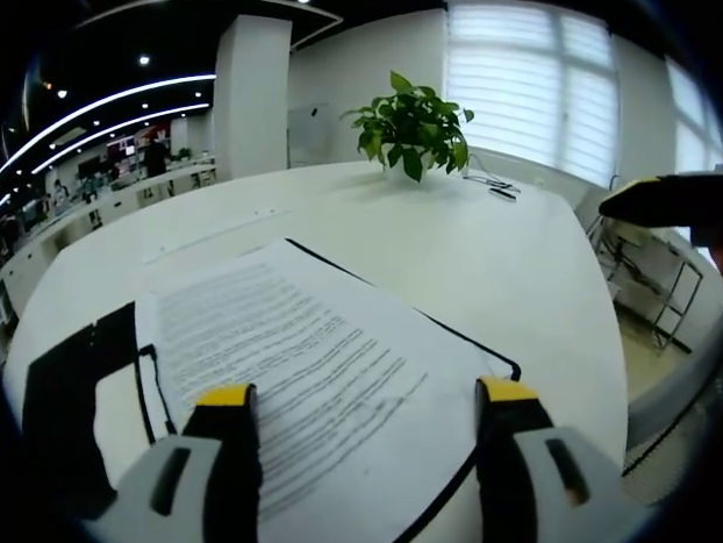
Q: For this image, is the camera closer to the point at x=449, y=93 or not, when compared with the point at x=388, y=435?
A: Nope.
Q: quick q: the point at x=442, y=402 farther from cam than the point at x=174, y=276?
A: Nope.
Q: Which is the more faraway one, the point at x=203, y=119 or the point at x=365, y=338?
A: The point at x=203, y=119.
Q: distance from the point at x=449, y=93 to the point at x=388, y=435? Roughly is fine.
A: Approximately 258cm.
Q: How far from the point at x=442, y=402 is the point at x=174, y=276? Roughly is fine.
A: Approximately 31cm.
Q: Say the depth of the point at x=240, y=149. Roughly is fine.
A: Approximately 214cm.
Q: How far apart, point to point, are the point at x=365, y=338 and the point at x=203, y=119? Roughly is fine.
A: Approximately 722cm.
